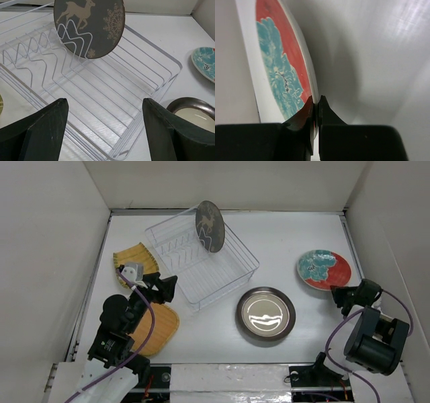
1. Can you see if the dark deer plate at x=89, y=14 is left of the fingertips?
yes
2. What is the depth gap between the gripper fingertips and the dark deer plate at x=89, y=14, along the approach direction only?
Still 0.341 m.
